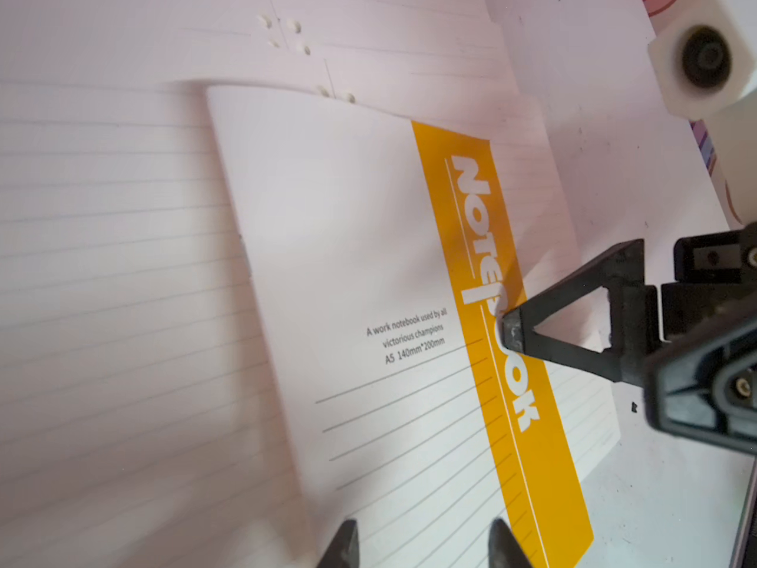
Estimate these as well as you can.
If this image were spun half a turn, would the gripper appear right of the yellow strip near x=534, y=462?
[a] no [b] yes
[b] yes
A gripper heading camera-left to come level with the yellow strip near x=534, y=462 halts here. Which error is this, overshot or stopped short?
[a] stopped short [b] overshot
[b] overshot
